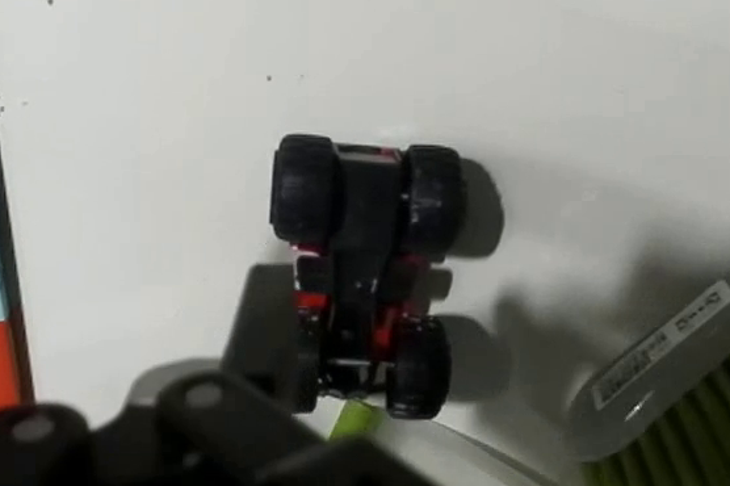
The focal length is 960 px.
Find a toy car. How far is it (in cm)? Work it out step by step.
Location: (368, 200)
Edges: (352, 398), (372, 146)
Size in pixels = sqrt((372 - 352)^2 + (398 - 146)^2) = 253 px
Actual size ≈ 7.4 cm
Depth = focal length * actual size / size in pixels = 960 * 7.4 / 253 = 28.1 cm
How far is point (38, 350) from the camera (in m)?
0.329
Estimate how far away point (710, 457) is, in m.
0.314
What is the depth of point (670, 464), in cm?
31.7
